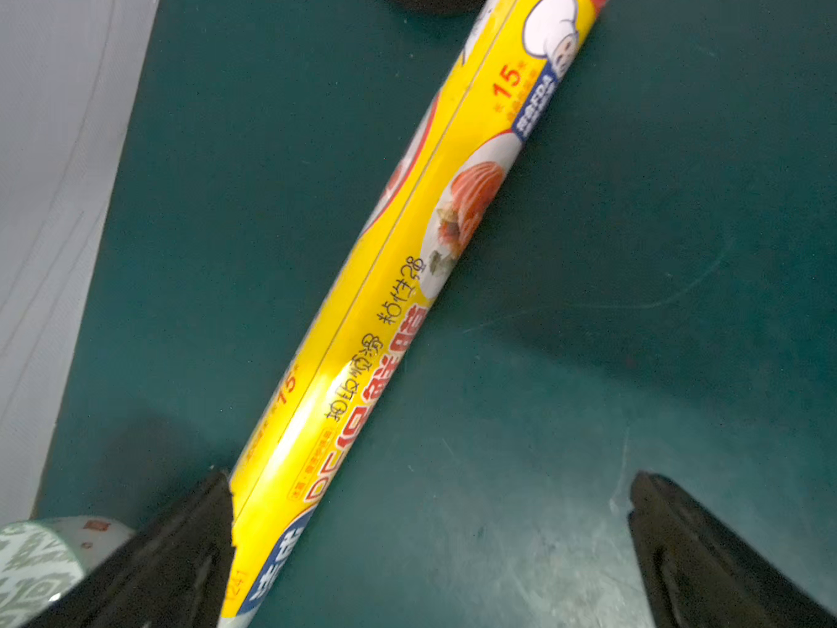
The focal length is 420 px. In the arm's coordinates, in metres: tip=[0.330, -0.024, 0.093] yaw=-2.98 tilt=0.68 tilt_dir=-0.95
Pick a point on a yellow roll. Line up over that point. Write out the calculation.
Yellow roll: at (299, 417)
Spot straight below the gripper: (503, 419)
Offset right in the image ≈ -0.073 m
Offset up in the image ≈ 0.003 m
Image right, in the arm's axes = (cos(yaw), sin(yaw)) = (cos(-2.98), sin(-2.98)) = (-0.987, -0.161)
Image up, in the arm's axes = (-sin(yaw), cos(yaw)) = (0.161, -0.987)
Move = offset right × image right + offset up × image up = -0.073 × (-0.987, -0.161) + 0.003 × (0.161, -0.987) = (0.073, 0.009) m
New position = tip + move = (0.330, -0.024) + (0.073, 0.009) = (0.403, -0.015) m
Distance to move = √(0.073² + 0.009²) = 0.074 m
Already lined up (within 0.02 m)? 0.074 ≥ 0.02, so no
